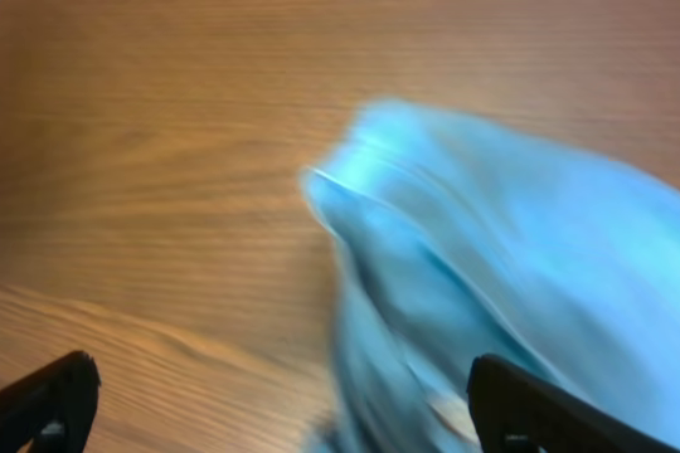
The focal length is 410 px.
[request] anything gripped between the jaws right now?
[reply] No, the jaws are open with nothing gripped.
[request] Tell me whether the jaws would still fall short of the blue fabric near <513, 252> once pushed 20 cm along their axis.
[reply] No.
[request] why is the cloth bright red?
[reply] It's not red, it's blue.
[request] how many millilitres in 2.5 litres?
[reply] 2.5 litres is 2500 millilitres.
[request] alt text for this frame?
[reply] A blurry wrist-camera view of crumpled cloth on a wood-grain surface.
